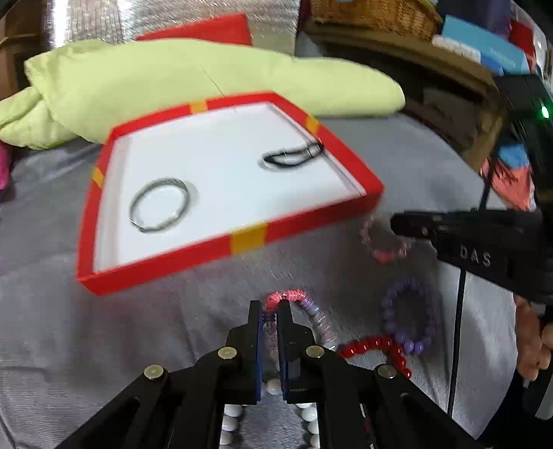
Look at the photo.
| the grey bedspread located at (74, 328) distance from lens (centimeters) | 11.3 |
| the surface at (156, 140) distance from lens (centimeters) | 28.4 |
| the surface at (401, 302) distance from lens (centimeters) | 15.3 |
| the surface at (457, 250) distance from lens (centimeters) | 8.8 |
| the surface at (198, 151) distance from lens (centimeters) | 26.0 |
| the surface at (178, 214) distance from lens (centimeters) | 19.2 |
